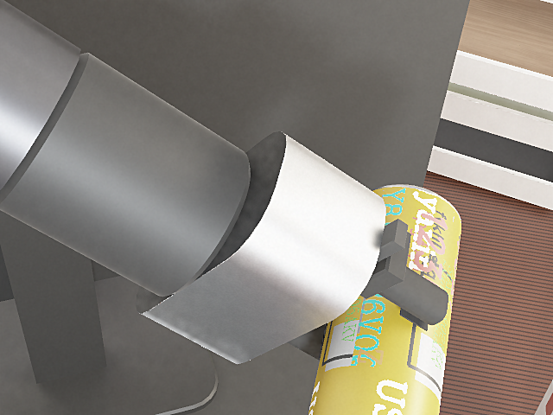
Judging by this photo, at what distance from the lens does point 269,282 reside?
32.8 centimetres

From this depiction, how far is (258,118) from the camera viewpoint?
60.3 cm

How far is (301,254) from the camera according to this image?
322 millimetres

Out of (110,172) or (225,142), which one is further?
(225,142)

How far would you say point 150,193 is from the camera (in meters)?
0.318

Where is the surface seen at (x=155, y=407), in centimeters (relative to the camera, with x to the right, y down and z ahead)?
(-9.3, 15.4, 68.7)

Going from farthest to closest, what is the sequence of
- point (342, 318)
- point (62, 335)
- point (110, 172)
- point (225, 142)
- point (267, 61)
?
point (62, 335) → point (267, 61) → point (342, 318) → point (225, 142) → point (110, 172)

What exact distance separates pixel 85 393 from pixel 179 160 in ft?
1.371

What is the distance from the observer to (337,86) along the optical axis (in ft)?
1.988

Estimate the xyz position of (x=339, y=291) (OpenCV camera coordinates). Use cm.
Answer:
(2.3, 3.1, 33.0)

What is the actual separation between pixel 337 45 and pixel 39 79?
307 millimetres

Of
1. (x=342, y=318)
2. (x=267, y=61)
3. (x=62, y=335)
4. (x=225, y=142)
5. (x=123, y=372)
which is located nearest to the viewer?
(x=225, y=142)

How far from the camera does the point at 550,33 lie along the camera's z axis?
5.917ft

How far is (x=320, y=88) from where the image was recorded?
1.975ft

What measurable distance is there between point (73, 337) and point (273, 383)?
0.539ft

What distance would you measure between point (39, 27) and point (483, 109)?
157.2cm

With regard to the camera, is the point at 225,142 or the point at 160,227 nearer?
the point at 160,227

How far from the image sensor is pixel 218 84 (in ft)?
1.872

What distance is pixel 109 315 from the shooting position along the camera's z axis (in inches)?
29.28

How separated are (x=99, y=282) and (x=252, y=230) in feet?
1.562

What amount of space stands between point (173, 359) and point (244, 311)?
384 millimetres

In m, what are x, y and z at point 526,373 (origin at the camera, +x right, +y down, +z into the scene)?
(0.463, 0.308, 1.655)
